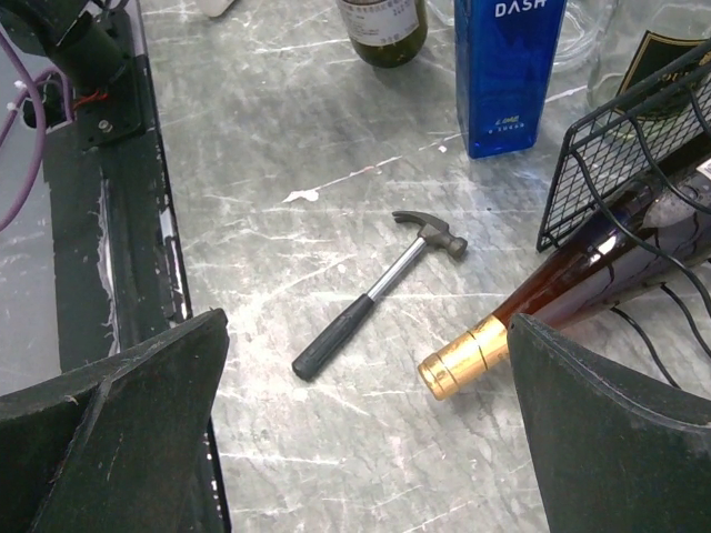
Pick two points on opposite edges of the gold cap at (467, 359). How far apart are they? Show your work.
Real size ≈ 2.7 cm
Endpoints: (454, 340), (479, 375)
Size in the image = √((479 − 454)² + (375 − 340)²) = 43 px
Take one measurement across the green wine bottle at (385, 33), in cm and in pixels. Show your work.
Real size ≈ 6.9 cm
Endpoints: (348, 33), (426, 33)
Size in the image = 426 − 348 = 78 px
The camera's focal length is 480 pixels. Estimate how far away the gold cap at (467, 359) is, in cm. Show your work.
Distance from the camera = focal length × real size ÷ size in the image = 480 × 2.7 ÷ 43 = 30.1 cm
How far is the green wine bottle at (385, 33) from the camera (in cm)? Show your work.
Distance from the camera = focal length × real size ÷ size in the image = 480 × 6.9 ÷ 78 = 42.5 cm
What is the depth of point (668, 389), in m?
0.09
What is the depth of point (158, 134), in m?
0.50
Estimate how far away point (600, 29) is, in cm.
46.0
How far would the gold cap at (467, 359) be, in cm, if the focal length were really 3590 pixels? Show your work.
Distance from the camera = focal length × real size ÷ size in the image = 3590 × 2.7 ÷ 43 = 225.4 cm
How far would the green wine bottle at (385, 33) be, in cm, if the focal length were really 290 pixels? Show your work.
Distance from the camera = focal length × real size ÷ size in the image = 290 × 6.9 ÷ 78 = 25.7 cm
